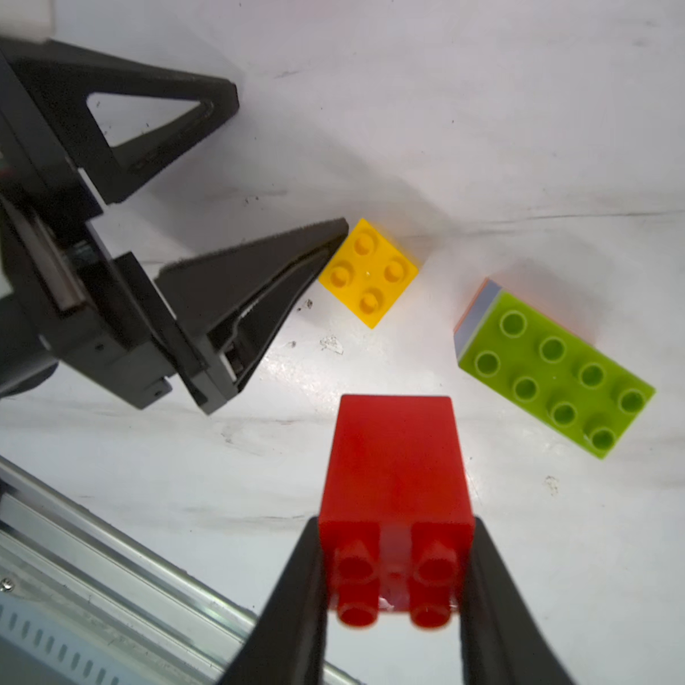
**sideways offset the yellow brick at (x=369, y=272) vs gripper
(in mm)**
11 mm to the left, approximately.

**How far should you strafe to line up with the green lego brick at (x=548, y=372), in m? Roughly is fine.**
Close to 0.06 m to the right.

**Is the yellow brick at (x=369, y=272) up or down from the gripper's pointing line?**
You'd move up.

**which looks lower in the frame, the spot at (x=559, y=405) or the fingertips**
The fingertips are lower in the frame.

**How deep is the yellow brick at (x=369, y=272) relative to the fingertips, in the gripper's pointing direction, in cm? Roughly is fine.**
9 cm forward.

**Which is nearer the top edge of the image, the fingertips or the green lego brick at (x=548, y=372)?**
The green lego brick at (x=548, y=372) is closer to the top edge than the fingertips.

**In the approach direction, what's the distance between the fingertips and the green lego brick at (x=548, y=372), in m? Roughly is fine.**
Something like 0.06 m.

